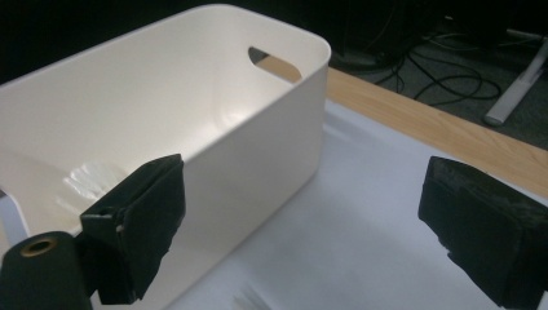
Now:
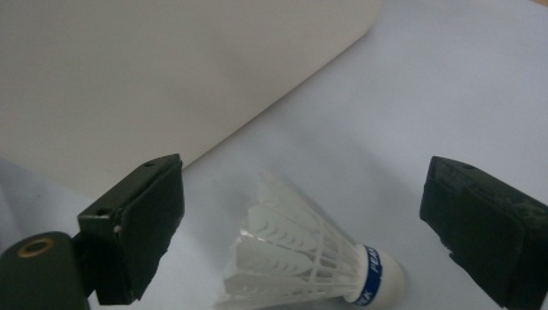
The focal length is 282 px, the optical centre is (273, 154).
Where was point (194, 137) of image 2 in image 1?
[191, 272]
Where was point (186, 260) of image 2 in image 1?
out of view
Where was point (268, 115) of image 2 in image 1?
[243, 244]
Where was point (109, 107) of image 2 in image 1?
hidden
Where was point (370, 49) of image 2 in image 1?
[316, 186]
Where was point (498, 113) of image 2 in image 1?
[402, 235]
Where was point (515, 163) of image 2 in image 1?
[412, 275]
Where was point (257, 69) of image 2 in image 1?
[231, 225]
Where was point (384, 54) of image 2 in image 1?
[326, 190]
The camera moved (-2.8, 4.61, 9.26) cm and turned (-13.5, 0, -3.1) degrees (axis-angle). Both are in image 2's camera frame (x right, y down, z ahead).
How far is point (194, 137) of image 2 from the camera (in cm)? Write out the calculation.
Same point in image 1: (191, 272)
Lens distortion: small
Corrected for the turn = (191, 272) rotated by (13.5, 0, 3.1) degrees = (192, 196)
Parallax in y = 196 - 137 = 59 px
Pixels from centre = 196 - 154 = 42 px
Depth = (focal length * move down - pixels from centre * move ahead) / parallax = (282 * 4.61 - 42 * 9.26) / 59 = (1300.02 - 388.92) / 59 = 911.1 / 59 = 15.4 cm
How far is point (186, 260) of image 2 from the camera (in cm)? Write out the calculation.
Same point in image 1: out of view, so can't triangulate
Estimated depth ~ 15.0 cm
